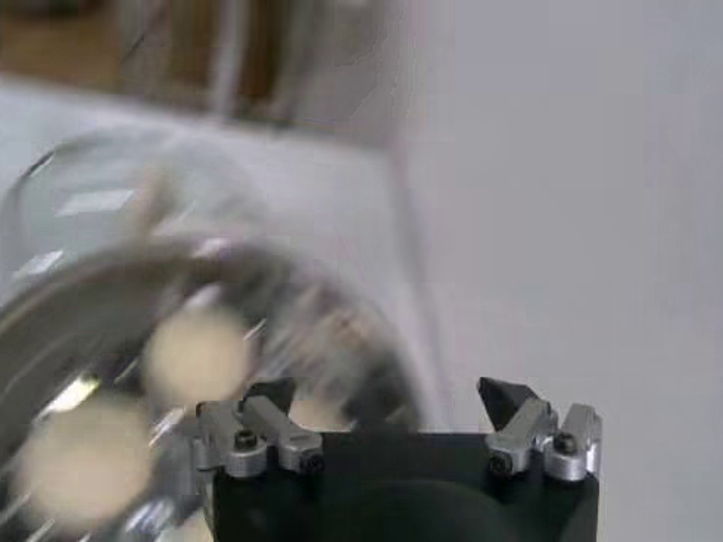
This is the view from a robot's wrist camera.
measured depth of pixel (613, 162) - 42.0 centimetres
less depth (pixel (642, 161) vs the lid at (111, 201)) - pixel (642, 161)
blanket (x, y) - blanket not visible
